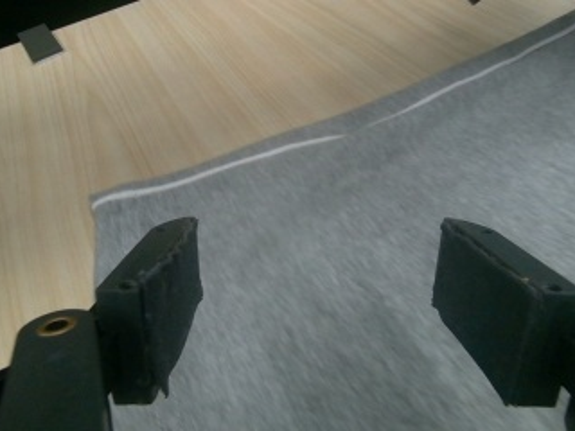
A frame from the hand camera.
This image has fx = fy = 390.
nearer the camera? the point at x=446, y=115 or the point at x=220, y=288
the point at x=220, y=288
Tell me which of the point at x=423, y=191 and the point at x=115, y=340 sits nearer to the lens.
the point at x=115, y=340
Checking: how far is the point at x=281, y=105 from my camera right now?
20.5 cm
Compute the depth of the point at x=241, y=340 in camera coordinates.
13.4 cm
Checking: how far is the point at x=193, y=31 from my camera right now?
25.6 cm
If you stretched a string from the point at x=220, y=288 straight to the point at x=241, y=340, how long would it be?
2.2 cm
